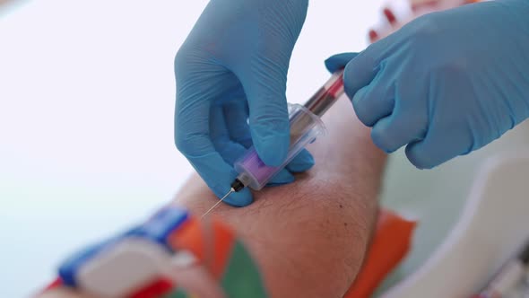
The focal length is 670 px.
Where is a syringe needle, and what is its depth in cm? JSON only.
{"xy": [218, 203], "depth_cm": 38.4}
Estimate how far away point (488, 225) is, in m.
0.473
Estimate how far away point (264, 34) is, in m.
0.372
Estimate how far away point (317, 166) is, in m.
0.411
